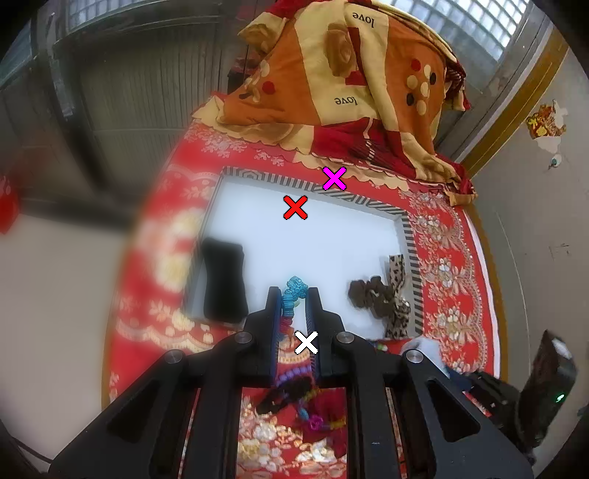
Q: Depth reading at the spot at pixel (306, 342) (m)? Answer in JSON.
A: {"result_m": 0.275}
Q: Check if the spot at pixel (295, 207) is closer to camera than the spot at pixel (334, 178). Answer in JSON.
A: {"result": true}
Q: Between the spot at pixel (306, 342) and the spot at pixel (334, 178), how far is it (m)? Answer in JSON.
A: {"result_m": 0.302}
